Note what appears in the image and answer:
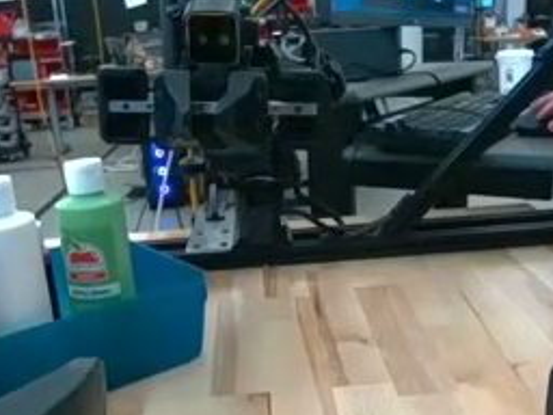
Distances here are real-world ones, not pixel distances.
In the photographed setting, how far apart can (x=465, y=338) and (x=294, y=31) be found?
0.287m

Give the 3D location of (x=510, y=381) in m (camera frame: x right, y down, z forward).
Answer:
(0.134, 0.100, 0.394)

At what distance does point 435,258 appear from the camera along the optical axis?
56.4 centimetres

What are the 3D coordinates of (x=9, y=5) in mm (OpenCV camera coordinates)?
(-1477, -1109, 3946)

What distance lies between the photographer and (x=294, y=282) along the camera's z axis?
1.772 ft

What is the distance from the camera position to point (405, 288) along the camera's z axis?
0.515 metres

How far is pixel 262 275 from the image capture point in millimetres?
559

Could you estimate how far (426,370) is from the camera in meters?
0.412

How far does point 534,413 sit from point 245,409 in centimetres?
15.6

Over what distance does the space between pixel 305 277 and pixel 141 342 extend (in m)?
0.156

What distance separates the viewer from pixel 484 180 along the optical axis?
76.5 centimetres

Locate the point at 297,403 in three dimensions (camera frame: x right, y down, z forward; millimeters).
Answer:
(12, 111, 389)

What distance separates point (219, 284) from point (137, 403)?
0.160m

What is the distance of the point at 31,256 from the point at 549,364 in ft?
1.094

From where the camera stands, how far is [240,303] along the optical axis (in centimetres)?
50.9

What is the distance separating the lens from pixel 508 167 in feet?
2.472

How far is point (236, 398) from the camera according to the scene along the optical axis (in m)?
0.397

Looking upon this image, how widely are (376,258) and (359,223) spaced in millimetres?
78
